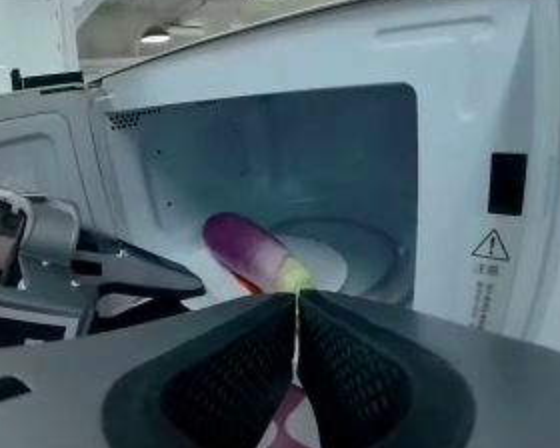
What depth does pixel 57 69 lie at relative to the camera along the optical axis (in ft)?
7.941

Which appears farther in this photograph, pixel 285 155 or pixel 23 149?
pixel 285 155

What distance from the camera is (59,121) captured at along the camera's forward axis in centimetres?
22.9

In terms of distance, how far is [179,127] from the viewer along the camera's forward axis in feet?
1.121

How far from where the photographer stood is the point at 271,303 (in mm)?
108

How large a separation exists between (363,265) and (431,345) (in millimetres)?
226

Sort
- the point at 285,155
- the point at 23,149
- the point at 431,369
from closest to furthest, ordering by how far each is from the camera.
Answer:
1. the point at 431,369
2. the point at 23,149
3. the point at 285,155

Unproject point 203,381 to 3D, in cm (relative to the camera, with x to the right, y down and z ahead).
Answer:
(-2.0, 4.1, 7.7)

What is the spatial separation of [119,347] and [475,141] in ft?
0.412

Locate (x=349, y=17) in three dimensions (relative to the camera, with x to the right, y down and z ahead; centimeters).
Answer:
(2.6, -7.7, 9.3)

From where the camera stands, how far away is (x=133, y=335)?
0.279ft

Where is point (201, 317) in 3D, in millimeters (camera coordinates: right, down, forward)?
(-25, 30, 98)

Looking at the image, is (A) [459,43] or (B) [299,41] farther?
(B) [299,41]

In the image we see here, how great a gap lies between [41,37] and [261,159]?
338.4 cm

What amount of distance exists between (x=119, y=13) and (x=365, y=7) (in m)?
6.245

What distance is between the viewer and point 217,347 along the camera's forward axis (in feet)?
0.271

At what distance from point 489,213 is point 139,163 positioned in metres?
0.310

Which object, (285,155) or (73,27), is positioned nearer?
(285,155)

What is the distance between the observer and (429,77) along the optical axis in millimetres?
87

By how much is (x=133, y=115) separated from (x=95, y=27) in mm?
5902

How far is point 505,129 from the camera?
8.0cm

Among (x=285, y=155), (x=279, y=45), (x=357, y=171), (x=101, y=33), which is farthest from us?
(x=101, y=33)

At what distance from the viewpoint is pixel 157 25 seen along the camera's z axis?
465.5 cm
